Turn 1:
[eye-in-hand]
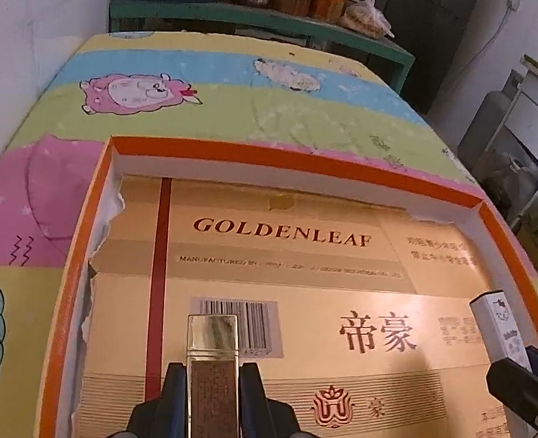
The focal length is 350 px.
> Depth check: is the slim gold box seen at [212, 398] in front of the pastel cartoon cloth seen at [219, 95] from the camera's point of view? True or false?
True.
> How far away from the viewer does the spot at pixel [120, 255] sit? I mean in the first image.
Approx. 0.167 metres.
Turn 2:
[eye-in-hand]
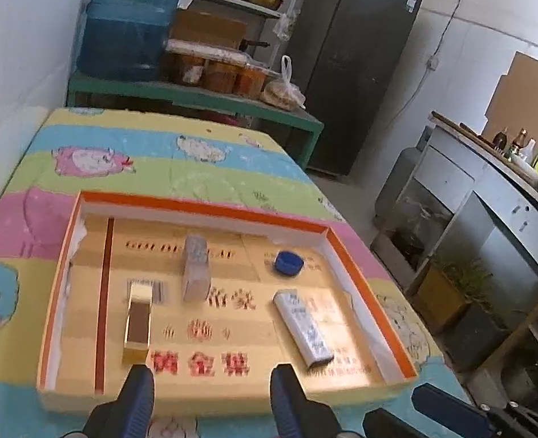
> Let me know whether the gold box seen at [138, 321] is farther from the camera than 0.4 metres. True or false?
False.
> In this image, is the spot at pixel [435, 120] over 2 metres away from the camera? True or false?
False.
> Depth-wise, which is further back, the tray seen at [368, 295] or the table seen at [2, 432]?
The tray.
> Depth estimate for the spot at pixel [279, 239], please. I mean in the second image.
Approx. 0.426 metres.
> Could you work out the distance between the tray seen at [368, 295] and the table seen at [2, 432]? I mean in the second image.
Approx. 0.347 metres.
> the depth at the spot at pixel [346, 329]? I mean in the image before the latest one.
Approx. 0.169 metres.
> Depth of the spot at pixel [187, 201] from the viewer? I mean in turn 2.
Approx. 0.369 metres.
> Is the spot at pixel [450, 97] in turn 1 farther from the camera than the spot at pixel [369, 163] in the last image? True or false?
False.
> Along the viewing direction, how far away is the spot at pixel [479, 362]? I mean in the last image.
Approx. 1.109 metres.
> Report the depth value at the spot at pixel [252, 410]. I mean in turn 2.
Approx. 0.212 metres.
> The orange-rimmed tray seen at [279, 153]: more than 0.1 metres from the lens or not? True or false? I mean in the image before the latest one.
True.
